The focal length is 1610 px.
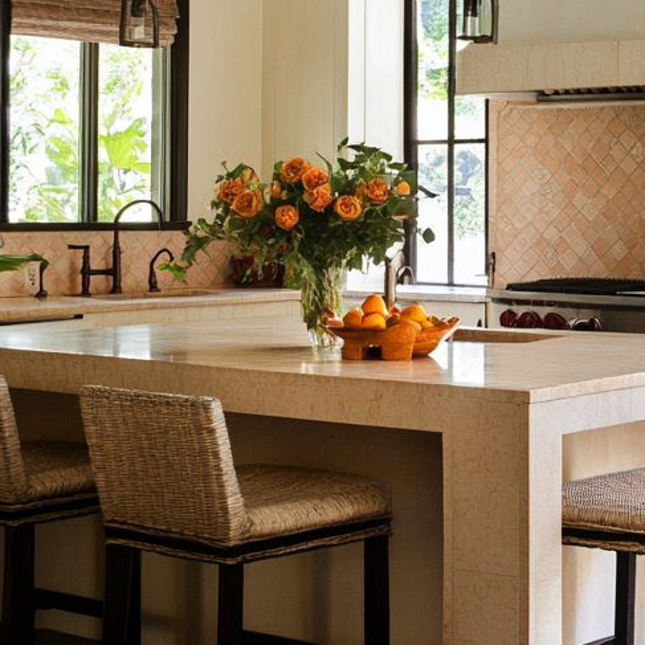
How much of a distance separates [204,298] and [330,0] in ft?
5.65

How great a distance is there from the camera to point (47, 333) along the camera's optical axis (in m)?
5.11

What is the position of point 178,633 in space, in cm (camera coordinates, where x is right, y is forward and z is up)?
(-41, 464, -87)

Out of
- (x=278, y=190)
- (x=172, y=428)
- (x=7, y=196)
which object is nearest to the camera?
(x=172, y=428)

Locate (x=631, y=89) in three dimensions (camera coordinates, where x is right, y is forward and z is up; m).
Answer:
(1.30, 6.71, 0.98)

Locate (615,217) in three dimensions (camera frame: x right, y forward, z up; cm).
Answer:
(131, 715, 47)

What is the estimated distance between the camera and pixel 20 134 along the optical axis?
711cm

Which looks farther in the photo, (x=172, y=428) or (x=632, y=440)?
(x=632, y=440)

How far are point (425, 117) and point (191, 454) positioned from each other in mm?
4829

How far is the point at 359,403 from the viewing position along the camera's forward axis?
3.83m

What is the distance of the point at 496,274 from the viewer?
7.61 meters

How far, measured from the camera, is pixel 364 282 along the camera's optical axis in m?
8.07

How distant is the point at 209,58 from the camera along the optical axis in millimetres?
7825

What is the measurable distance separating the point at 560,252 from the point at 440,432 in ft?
12.0

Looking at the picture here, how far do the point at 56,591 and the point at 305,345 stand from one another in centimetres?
105

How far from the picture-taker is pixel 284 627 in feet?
14.6

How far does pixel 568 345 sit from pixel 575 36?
2312 mm

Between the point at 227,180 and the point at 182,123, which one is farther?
the point at 182,123

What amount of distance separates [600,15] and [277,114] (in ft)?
6.77

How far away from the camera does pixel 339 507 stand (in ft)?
12.4

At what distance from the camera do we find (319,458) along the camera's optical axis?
4.35 metres

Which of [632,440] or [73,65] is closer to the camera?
[632,440]

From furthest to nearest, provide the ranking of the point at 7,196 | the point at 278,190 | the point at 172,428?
1. the point at 7,196
2. the point at 278,190
3. the point at 172,428
